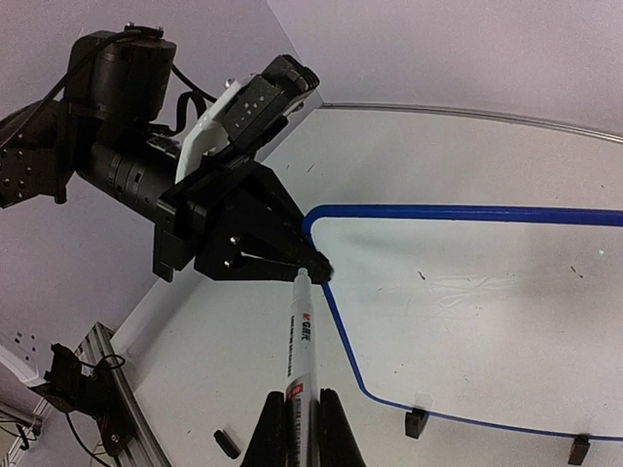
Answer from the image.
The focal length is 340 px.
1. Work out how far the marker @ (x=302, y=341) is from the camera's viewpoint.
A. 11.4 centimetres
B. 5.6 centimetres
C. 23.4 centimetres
A
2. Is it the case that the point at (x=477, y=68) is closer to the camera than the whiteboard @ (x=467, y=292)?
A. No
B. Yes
A
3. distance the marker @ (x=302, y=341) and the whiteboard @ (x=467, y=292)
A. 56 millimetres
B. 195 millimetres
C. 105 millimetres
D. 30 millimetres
C
